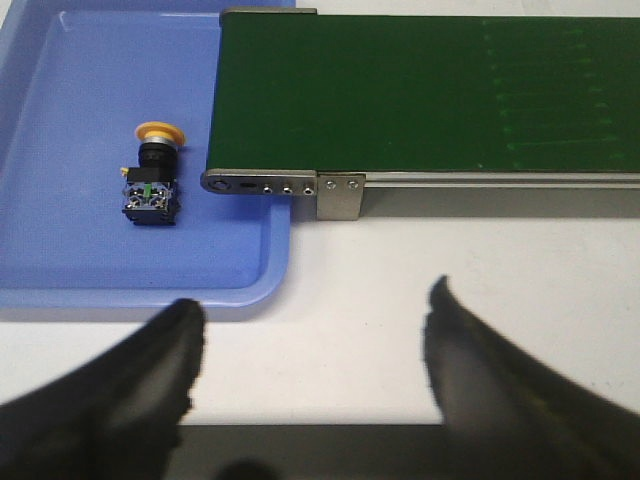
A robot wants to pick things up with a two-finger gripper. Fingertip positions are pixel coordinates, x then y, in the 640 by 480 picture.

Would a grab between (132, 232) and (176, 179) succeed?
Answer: No

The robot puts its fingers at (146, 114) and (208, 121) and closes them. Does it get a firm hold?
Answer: No

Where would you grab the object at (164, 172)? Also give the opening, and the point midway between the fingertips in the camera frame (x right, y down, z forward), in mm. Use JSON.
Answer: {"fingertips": [[116, 180], [193, 181]], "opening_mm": 61, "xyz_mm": [-133, -30, 396]}

